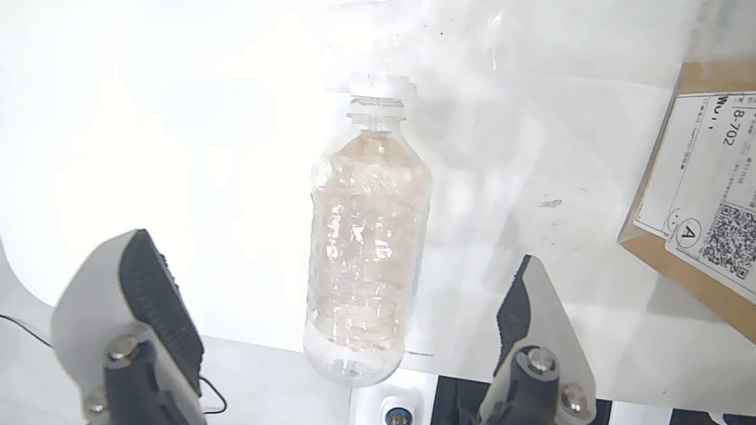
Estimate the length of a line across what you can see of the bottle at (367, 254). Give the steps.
Actual size: about 17.5 cm
Edge pixels: (361, 386), (377, 78)
Size in the image = sqrt((377 - 361)^2 + (386 - 78)^2) = 308 px
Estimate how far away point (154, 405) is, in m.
0.07
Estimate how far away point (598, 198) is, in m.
0.22
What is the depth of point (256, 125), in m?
0.23
